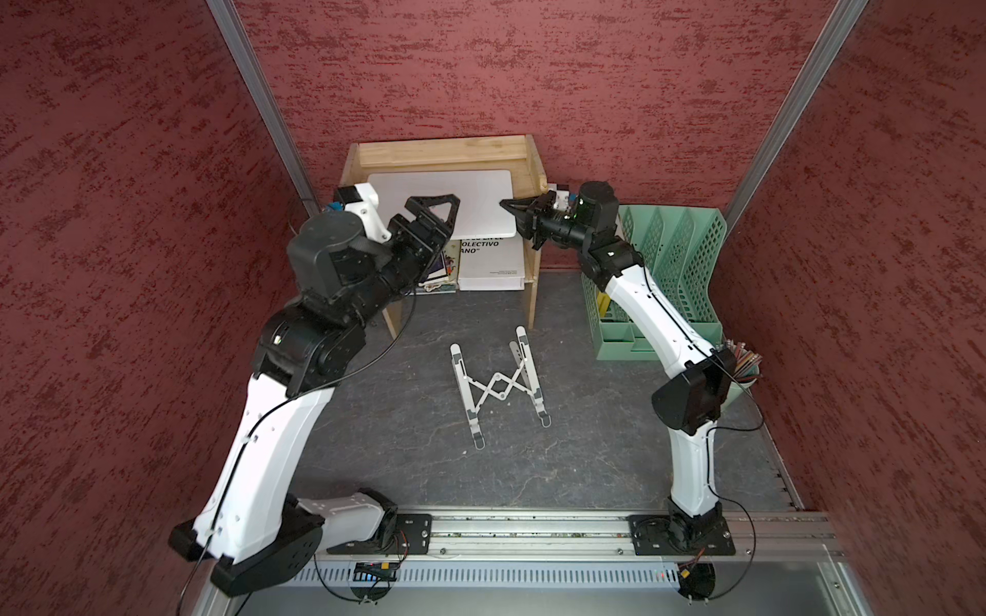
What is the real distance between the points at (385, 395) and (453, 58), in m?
0.796
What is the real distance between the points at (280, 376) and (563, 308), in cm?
87.8
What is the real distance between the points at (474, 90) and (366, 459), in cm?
87.2
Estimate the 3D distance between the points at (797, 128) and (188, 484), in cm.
145.0
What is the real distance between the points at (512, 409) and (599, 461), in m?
0.233
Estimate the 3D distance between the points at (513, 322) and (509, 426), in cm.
32.1
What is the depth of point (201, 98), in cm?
69.0
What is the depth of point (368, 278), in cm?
38.5
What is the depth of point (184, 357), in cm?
64.9
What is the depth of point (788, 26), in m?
0.748
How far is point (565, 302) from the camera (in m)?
1.156
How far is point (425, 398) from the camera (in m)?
0.950
